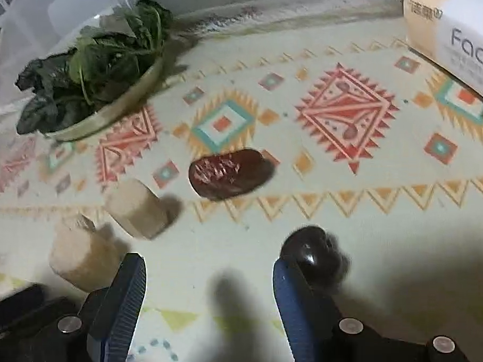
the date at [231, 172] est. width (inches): 1.0
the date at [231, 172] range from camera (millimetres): 181
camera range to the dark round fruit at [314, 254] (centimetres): 12.9
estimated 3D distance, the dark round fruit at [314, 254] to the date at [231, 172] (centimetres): 7.0
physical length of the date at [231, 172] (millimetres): 53
